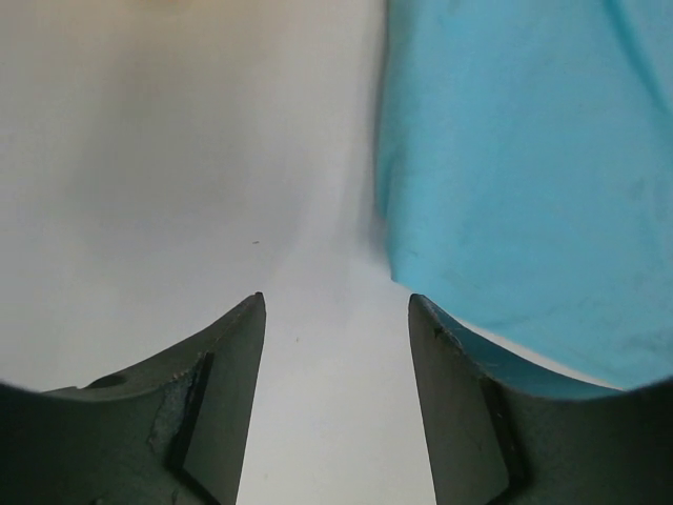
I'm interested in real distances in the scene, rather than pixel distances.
The segment joining the spot at (612, 117) and the spot at (561, 270) has a length of eleven centimetres.
Subtracting the depth of the spot at (3, 124) from that of the spot at (612, 117) gives eleven centimetres.
Measured from the camera, the spot at (561, 270) is twenty-eight centimetres away.
